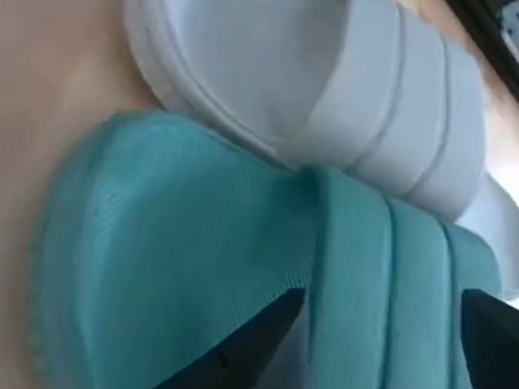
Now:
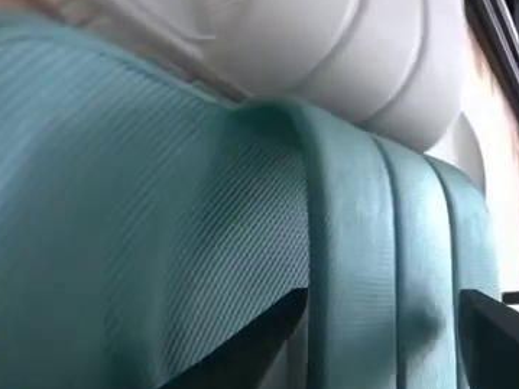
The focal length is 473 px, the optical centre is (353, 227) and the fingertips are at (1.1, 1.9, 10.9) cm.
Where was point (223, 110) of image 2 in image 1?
[279, 175]
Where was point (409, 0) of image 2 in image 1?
[434, 104]
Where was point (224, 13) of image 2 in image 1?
[291, 125]
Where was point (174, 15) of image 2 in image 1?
[256, 125]
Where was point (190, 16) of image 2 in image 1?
[268, 126]
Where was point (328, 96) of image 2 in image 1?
[371, 177]
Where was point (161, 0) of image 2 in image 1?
[249, 116]
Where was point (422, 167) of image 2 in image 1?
[429, 222]
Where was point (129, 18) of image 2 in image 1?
[227, 127]
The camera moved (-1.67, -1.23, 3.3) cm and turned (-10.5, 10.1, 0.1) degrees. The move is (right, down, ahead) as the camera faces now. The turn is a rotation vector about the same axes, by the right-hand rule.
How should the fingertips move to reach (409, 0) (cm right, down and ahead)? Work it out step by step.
In image 1: (434, 104)
Lens distortion: small
With the camera's turn undone = (434, 104) rotated by (10.5, -10.1, -0.1) degrees = (352, 8)
Shift in x = 352 - 409 = -57 px
Pixels from centre = 352 - 353 = -1 px
Depth = (focal length · move right - pixels from centre · move ahead) / shift = (473 · (-1.67) - (-1) · 3.3) / (-57) = (-789.91 - (-3.3)) / (-57) = -786.61 / (-57) = 13.8 cm
Right of the camera = (x - centre x) · depth / focal length = (409 - 353) · 13.8 / 473 = 1.6 cm
Down from the camera = (y - centre y) · depth / focal length = (0 - 227) · 13.8 / 473 = -6.6 cm
From the fingertips = (right, down, depth) - fingertips = (1.6, -6.6, 13.8) - (1.1, 1.9, 10.9) = (0.5, -8.5, 2.9) cm
Would closing now pinch that exact spot? no
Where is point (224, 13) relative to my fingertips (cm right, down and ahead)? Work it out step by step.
In image 1: (291, 125)
Lens distortion: small
With the camera's turn undone = (291, 125) rotated by (10.5, -10.1, -0.1) degrees = (196, 23)
Shift in x = 196 - 224 = -28 px
Pixels from centre = 196 - 353 = -157 px
Depth = (focal length · move right - pixels from centre · move ahead) / shift = (473 · (-1.67) - (-157) · 3.3) / (-28) = (-789.91 - (-518.1)) / (-28) = -271.81 / (-28) = 9.7 cm
Right of the camera = (x - centre x) · depth / focal length = (224 - 353) · 9.7 / 473 = -2.6 cm
Down from the camera = (y - centre y) · depth / focal length = (13 - 227) · 9.7 / 473 = -4.4 cm
From the fingertips = (right, down, depth) - fingertips = (-2.6, -4.4, 9.7) - (1.1, 1.9, 10.9) = (-3.7, -6.3, -1.2) cm
Would closing now pinch that exact spot? no
